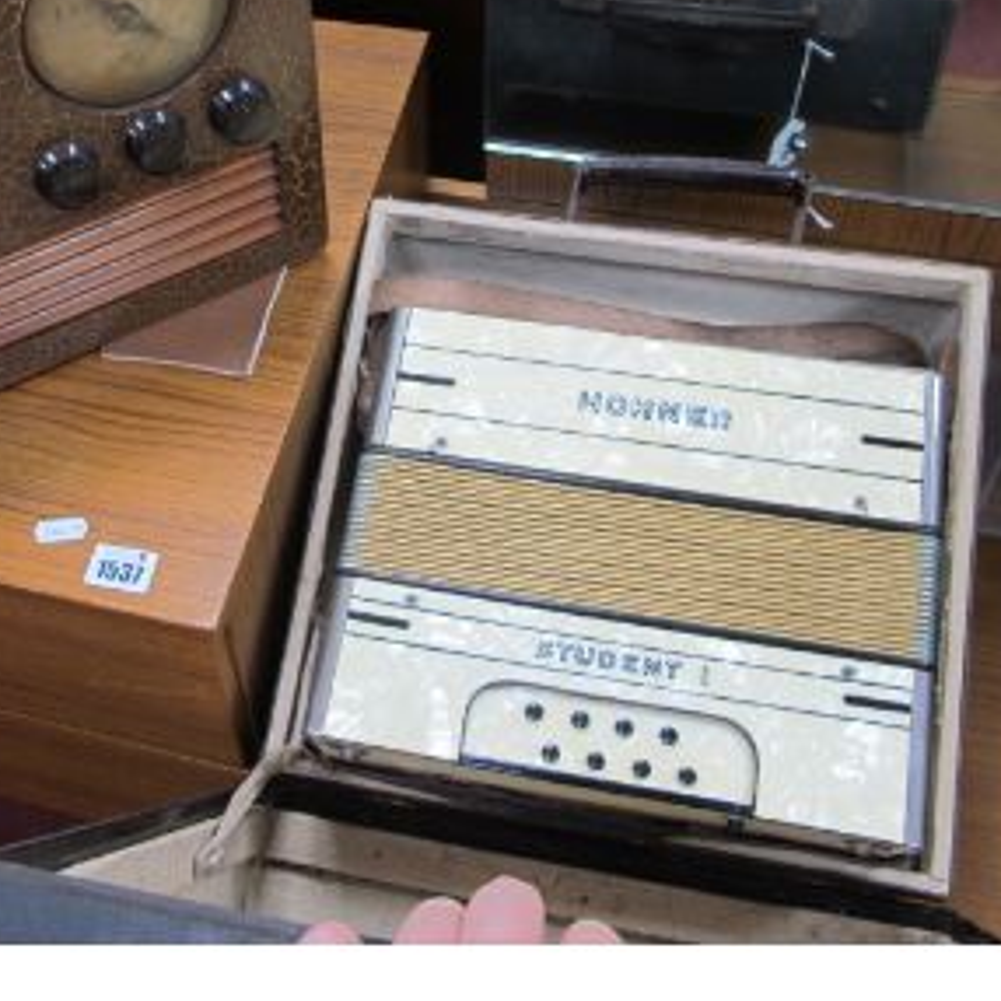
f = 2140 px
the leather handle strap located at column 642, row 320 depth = 119.8 cm
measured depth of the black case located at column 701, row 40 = 133.8 cm
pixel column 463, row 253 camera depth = 121.6 cm
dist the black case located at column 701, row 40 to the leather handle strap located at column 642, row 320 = 23.3 cm
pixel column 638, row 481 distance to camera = 110.5 cm
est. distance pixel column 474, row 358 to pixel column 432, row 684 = 17.9 cm
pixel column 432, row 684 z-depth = 107.5 cm
